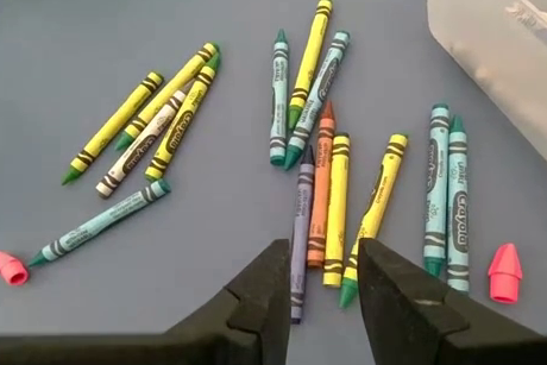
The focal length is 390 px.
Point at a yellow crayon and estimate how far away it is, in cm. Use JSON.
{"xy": [87, 156], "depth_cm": 23.7}
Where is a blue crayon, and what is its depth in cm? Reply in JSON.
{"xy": [142, 197], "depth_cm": 21.6}
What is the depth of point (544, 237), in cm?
17.1
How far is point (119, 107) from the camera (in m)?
0.253
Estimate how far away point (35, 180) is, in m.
0.246
